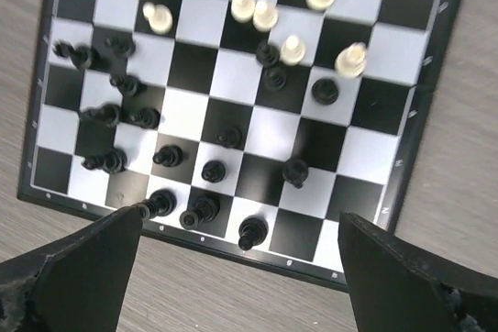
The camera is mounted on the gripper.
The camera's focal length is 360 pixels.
1. Is it left or right that the board at (395, 5) needs to move in order to be horizontally centred in the image?
left
2. Does the white pawn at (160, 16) measure less than 26 mm in width? Reply YES or NO.
YES
3. To get to the board at (395, 5), must the white pawn move right or left in the picture?
right
